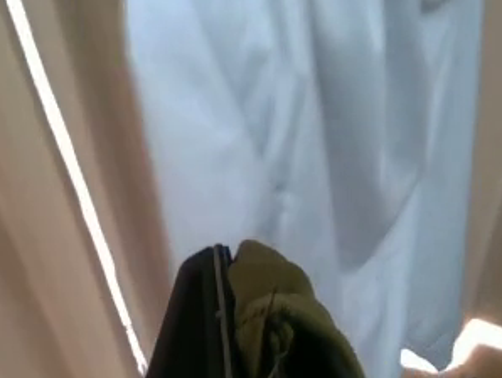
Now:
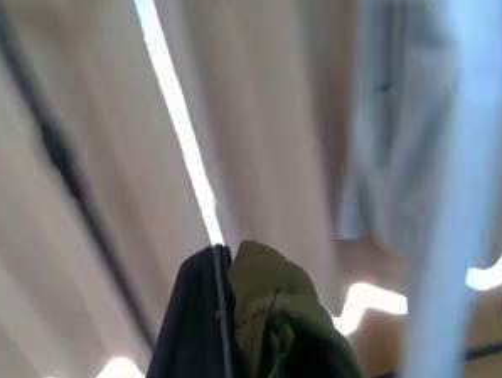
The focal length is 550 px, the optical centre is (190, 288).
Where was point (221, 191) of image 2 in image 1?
[121, 252]
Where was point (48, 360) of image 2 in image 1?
out of view
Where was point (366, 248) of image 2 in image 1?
hidden
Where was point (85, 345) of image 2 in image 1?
out of view
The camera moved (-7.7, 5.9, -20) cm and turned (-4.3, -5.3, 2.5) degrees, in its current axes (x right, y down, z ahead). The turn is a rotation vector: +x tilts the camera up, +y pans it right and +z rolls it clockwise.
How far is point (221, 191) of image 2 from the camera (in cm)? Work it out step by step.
Same point in image 1: (121, 252)
Lens distortion: small
Corrected for the turn = (121, 252) rotated by (4.3, 5.3, -2.5) degrees = (170, 213)
Disparity in x = 170 − 221 = -51 px
Pixels from centre = 170 − 190 = -20 px
Depth = (focal length × move right − pixels from centre × move ahead) / disparity = (550 × (-7.7) − (-20) × (-20)) / (-51) = (-4235 − 400) / (-51) = -4635 / (-51) = 90.9 cm
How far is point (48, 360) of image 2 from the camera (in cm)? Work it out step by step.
Same point in image 1: out of view, so can't triangulate
Estimated depth ≈ 120.7 cm
